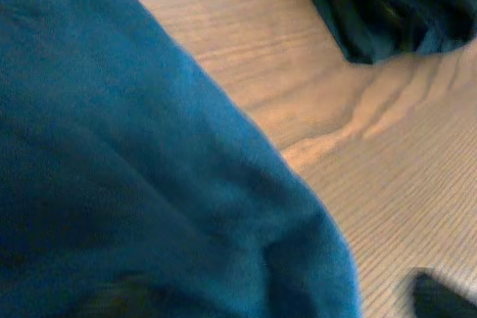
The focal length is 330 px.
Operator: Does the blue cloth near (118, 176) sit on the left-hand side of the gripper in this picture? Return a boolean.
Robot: true
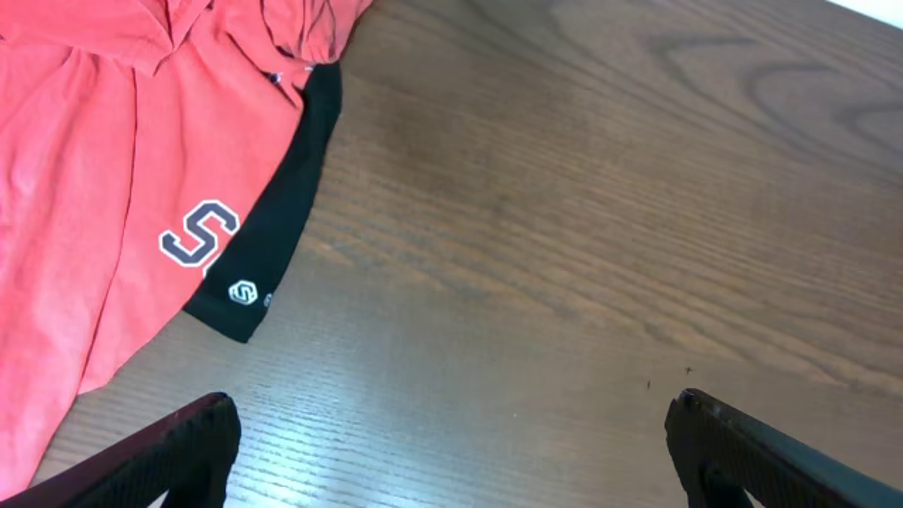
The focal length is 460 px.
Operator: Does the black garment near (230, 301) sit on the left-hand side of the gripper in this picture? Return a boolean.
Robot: true
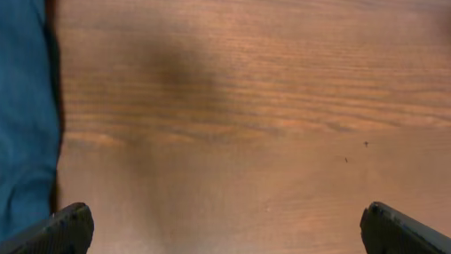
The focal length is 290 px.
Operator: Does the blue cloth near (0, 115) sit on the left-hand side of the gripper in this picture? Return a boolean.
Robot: true
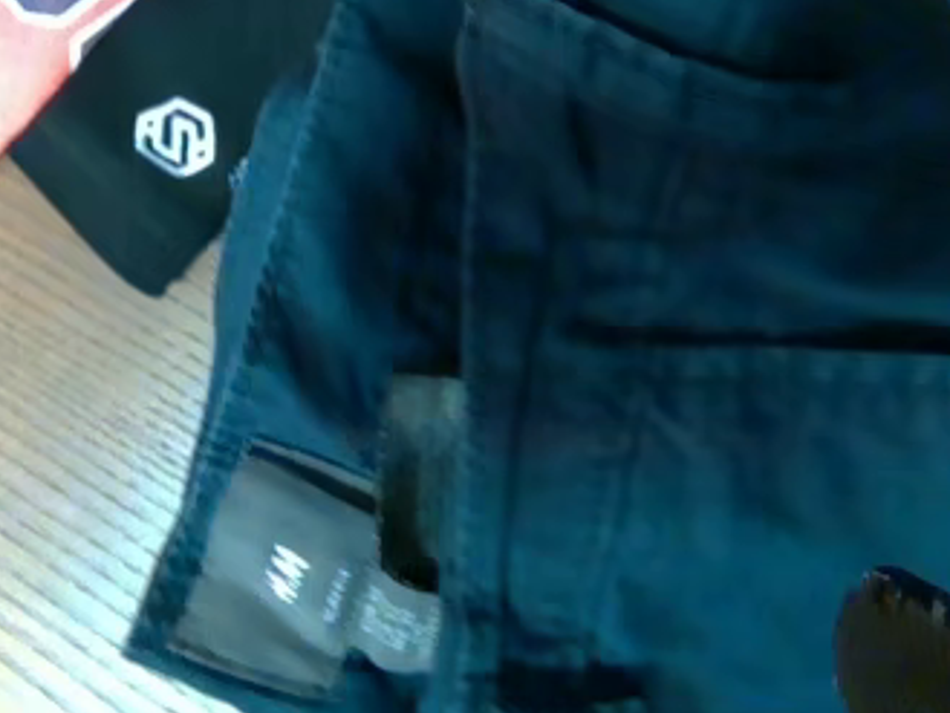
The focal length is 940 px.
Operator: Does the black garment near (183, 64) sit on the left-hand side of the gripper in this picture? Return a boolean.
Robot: true
